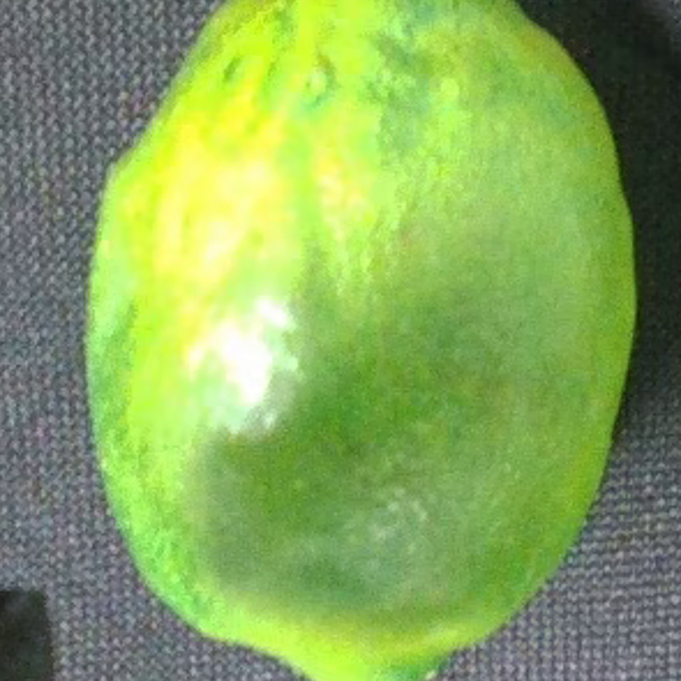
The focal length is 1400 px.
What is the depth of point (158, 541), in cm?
15.1
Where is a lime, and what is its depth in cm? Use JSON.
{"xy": [361, 296], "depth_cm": 13.8}
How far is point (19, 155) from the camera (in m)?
0.193
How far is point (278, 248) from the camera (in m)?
0.138
